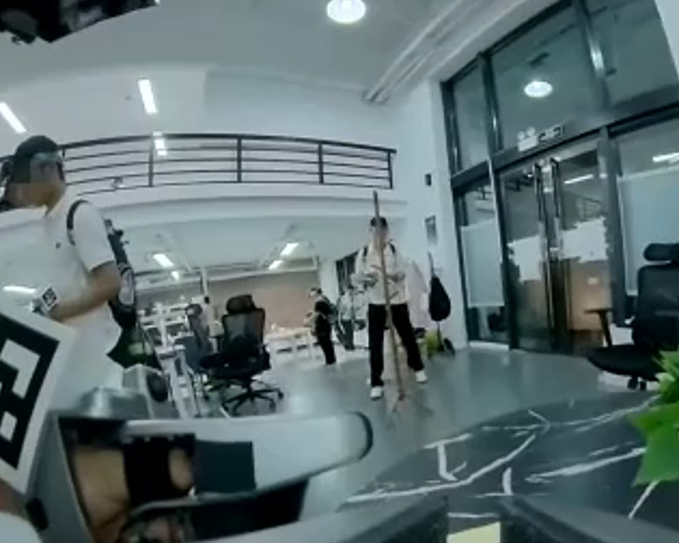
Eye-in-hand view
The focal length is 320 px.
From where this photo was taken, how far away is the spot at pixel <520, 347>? Somewhere near 3755 mm.
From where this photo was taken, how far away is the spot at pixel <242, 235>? Somewhere near 5377 mm.
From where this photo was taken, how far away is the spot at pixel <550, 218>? Somewhere near 3303 mm.
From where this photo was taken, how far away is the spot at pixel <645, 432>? Somewhere near 225 mm.
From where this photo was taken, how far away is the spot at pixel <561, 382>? Somewhere near 2261 mm.
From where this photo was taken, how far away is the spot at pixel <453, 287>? Somewhere near 4568 mm.
